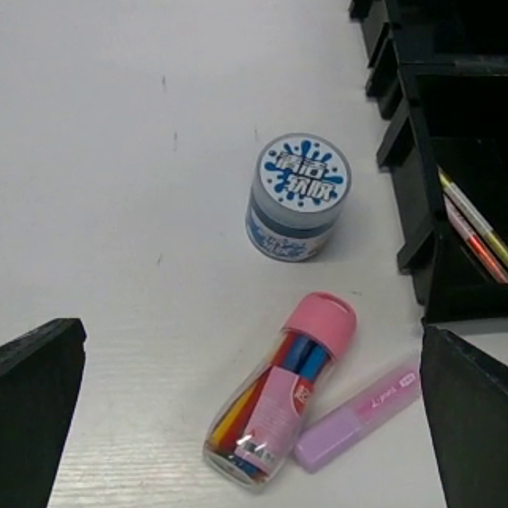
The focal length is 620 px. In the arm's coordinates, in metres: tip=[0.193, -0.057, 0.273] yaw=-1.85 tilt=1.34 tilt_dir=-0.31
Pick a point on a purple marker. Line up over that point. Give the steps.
Purple marker: at (394, 390)
Spot straight below the gripper: (202, 478)
Error right in the image ≈ 0.122 m
Error up in the image ≈ 0.057 m
Image right, in the arm's axes = (cos(yaw), sin(yaw)) = (cos(-1.85), sin(-1.85)) = (-0.276, -0.961)
Image up, in the arm's axes = (-sin(yaw), cos(yaw)) = (0.961, -0.276)
Move = error right × image right + error up × image up = 0.122 × (-0.276, -0.961) + 0.057 × (0.961, -0.276) = (0.021, -0.133) m
Target = tip + move = (0.193, -0.057) + (0.021, -0.133) = (0.214, -0.190) m
Length of the move = √(0.021² + (-0.133)²) = 0.135 m
Already lined up (within 0.02 m)? 0.135 ≥ 0.02, so no
